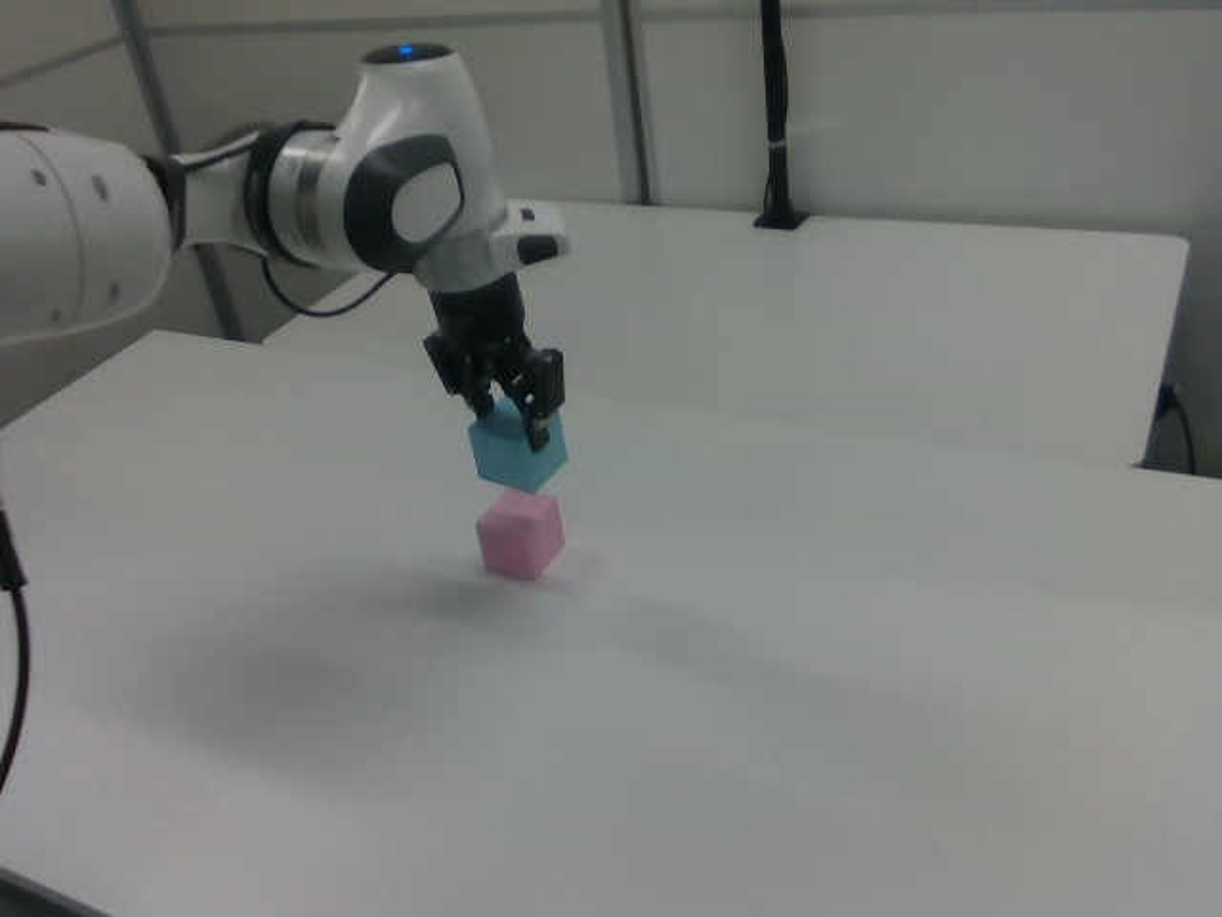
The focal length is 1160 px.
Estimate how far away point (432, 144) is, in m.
0.84
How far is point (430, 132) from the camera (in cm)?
84.3
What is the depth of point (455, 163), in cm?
86.7
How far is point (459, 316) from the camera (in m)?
0.95
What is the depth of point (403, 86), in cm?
82.9
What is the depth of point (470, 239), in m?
0.91
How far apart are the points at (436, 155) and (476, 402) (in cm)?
28.1
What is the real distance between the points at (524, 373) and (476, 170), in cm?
20.2
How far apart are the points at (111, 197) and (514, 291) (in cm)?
39.2
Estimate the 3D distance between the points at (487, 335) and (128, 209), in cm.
36.9
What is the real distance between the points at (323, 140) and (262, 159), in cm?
4.8
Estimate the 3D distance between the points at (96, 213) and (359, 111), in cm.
26.0
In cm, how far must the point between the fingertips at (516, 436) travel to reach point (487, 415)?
3.3
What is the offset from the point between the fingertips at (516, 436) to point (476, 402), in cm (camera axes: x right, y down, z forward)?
-3.6, -3.1, -1.0
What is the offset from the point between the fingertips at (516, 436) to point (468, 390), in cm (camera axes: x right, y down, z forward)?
-4.1, -4.1, -2.3
